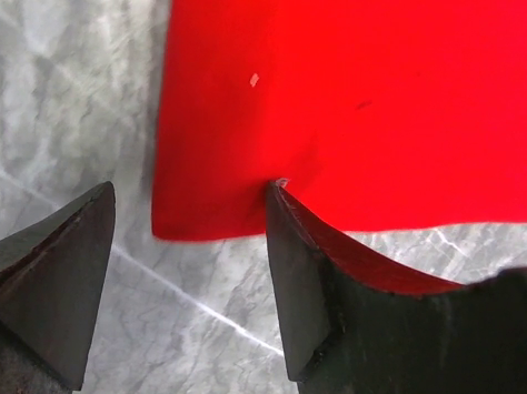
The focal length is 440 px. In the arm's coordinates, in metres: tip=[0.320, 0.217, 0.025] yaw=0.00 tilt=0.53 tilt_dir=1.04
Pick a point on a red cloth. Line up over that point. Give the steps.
Red cloth: pixel (358, 53)
Spot straight below the gripper: (180, 179)
Gap right in the image ≈ 0.065 m
Gap up in the image ≈ 0.043 m
Image right, in the arm's axes = (cos(yaw), sin(yaw)) = (cos(0.00), sin(0.00)) = (1.000, 0.000)
Image up, in the arm's axes = (-sin(yaw), cos(yaw)) = (0.000, 1.000)
Move = gap right × image right + gap up × image up = 0.065 × (1.000, 0.000) + 0.043 × (0.000, 1.000) = (0.065, 0.043) m
Target = tip + move = (0.320, 0.217) + (0.065, 0.043) = (0.385, 0.260) m
Distance to move = √(0.065² + 0.043²) = 0.078 m
Lined up already (within 0.02 m)? 0.078 ≥ 0.02, so no
